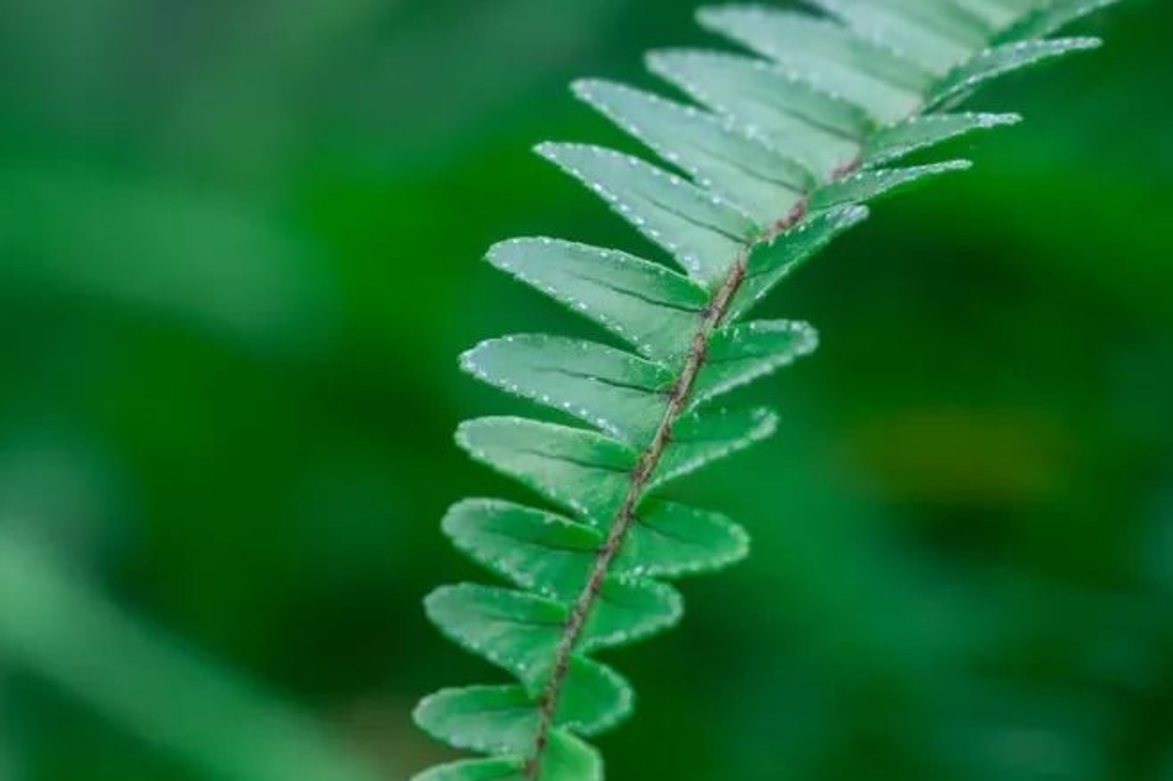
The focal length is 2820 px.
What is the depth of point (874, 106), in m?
0.322
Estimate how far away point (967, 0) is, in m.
0.339
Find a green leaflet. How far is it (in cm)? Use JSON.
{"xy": [610, 293], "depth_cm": 28.8}
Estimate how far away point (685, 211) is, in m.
0.297
